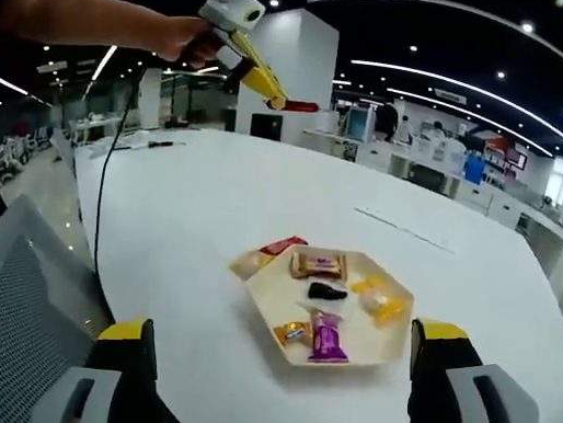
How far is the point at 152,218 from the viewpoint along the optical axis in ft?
1.390

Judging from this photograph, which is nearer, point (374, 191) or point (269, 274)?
point (269, 274)

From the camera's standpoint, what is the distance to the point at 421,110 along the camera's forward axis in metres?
5.041

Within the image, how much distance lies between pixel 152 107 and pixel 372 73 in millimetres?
5784

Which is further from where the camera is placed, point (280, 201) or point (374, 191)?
point (374, 191)

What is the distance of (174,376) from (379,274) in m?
0.296

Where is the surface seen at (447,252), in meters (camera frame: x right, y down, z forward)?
(0.395, 0.094, 0.441)

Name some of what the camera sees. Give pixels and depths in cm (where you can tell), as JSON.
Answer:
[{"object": "grey mesh chair", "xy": [14, 315]}, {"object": "yellowish packet", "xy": [266, 253]}, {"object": "red packet", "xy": [301, 106], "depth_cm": 28.2}, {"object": "tray", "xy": [266, 301], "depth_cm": 27.1}, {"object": "cable", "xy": [100, 196]}]

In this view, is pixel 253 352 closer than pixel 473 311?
Yes

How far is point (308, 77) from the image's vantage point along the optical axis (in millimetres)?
2789

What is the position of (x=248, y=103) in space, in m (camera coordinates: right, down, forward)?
(-0.490, -1.582, 3.104)

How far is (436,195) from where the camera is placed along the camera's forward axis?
90.5 cm

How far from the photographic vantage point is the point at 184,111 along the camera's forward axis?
17.483ft

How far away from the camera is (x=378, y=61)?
391.3cm

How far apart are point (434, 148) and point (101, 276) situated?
256.4cm

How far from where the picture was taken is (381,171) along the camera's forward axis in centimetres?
231.8

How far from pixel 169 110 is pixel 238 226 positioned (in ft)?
20.214

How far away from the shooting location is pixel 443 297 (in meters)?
0.300
